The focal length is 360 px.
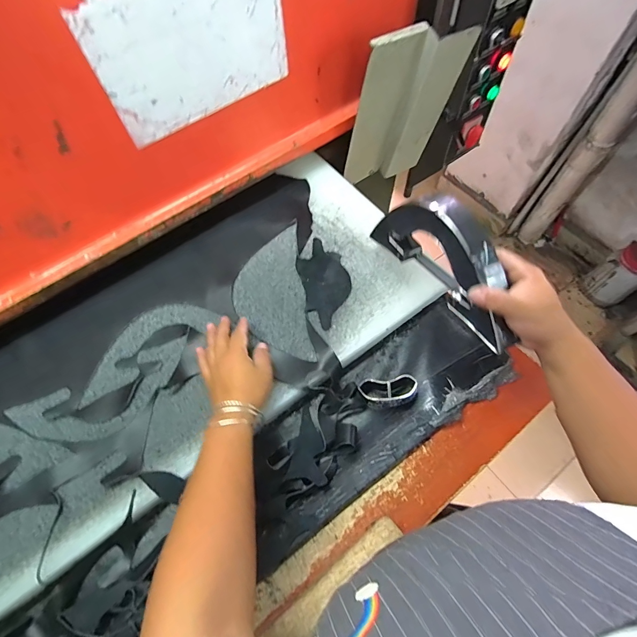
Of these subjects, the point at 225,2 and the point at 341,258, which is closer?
the point at 225,2

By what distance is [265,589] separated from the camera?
0.41 m

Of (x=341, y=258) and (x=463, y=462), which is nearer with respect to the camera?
(x=463, y=462)

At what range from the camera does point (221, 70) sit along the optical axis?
47.3 centimetres

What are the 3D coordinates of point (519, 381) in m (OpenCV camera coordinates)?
(0.282, 0.088, 0.505)

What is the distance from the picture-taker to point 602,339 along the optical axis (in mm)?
1603

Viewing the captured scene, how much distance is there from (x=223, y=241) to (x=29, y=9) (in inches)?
13.72

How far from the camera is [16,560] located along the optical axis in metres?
0.41

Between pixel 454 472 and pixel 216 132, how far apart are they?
0.59 meters

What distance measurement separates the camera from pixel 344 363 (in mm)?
518

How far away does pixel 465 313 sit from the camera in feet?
1.45

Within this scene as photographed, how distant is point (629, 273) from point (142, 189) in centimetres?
194.1

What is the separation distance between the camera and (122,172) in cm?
49.2

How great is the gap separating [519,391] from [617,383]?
0.13 meters

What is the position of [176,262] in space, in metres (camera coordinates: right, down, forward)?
(-0.244, -0.096, 0.617)

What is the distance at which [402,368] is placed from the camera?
1.773 feet

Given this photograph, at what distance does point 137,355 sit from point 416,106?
62.7 centimetres

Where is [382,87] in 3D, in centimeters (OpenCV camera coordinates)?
(10.1, -36.6, 57.1)

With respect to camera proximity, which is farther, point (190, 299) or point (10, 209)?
point (190, 299)

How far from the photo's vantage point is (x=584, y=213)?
5.601 feet

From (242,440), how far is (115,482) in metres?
0.19
